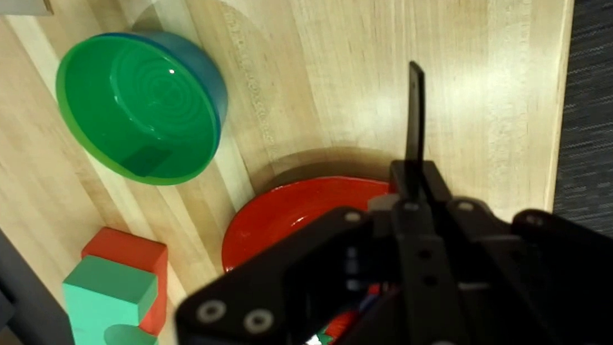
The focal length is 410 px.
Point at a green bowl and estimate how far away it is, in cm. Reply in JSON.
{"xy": [142, 100], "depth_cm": 33.8}
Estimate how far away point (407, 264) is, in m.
0.092
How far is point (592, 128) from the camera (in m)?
1.344
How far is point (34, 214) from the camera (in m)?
0.440
